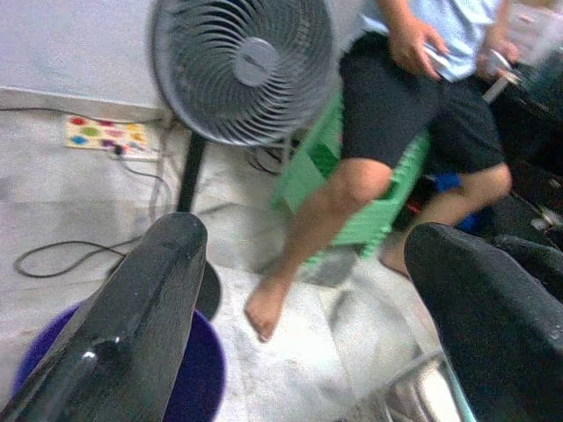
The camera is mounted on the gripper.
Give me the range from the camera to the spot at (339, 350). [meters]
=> around 1.033m
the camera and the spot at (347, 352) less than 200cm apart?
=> yes
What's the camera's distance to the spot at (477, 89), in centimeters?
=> around 102.8cm
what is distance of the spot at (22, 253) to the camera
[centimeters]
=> around 88.3cm
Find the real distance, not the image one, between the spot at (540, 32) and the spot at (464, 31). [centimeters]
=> around 74.9cm
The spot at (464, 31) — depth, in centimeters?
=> around 88.1cm
